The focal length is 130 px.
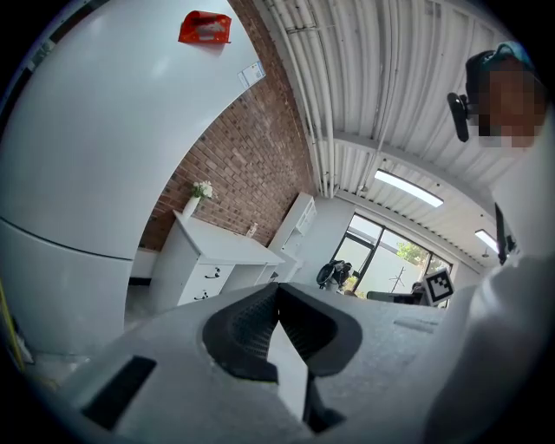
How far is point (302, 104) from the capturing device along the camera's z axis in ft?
4.567

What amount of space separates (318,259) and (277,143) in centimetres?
276.1

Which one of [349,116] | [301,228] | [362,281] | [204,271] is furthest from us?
[362,281]

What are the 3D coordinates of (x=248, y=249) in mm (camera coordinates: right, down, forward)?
(-291, 288, 1213)

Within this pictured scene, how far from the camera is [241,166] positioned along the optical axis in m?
1.237

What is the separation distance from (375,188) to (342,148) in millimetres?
1316

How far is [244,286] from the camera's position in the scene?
1.362 metres

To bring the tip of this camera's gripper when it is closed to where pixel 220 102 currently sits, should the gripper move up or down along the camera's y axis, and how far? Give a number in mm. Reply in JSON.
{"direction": "up", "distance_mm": 434}

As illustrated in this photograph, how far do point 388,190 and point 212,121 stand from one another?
11.094ft

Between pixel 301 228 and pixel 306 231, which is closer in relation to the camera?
pixel 301 228

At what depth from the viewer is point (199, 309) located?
0.060 m

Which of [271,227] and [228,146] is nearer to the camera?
[228,146]

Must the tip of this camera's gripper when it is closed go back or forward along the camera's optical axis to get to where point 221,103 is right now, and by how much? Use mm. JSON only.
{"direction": "forward", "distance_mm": 215}

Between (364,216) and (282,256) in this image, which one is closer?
(282,256)

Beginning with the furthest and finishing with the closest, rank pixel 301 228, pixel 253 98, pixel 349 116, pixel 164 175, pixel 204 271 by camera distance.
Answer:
1. pixel 301 228
2. pixel 349 116
3. pixel 253 98
4. pixel 204 271
5. pixel 164 175

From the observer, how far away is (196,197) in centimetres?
91.6

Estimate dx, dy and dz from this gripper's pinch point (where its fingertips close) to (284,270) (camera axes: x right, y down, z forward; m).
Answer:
(0.079, 0.816, 2.029)

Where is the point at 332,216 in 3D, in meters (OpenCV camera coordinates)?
(1.452, -0.077, 3.393)

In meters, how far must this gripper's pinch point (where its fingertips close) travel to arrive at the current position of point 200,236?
0.838

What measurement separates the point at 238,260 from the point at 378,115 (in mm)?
2379

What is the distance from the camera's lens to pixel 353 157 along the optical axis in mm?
2224

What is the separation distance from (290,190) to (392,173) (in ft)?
6.387

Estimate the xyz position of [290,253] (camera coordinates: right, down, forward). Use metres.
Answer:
(0.242, 0.748, 2.770)

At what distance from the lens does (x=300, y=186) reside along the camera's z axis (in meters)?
2.549

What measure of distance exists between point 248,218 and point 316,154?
1659 millimetres

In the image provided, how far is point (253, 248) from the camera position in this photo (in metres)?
1.376

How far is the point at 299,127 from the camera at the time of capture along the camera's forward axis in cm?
167.8
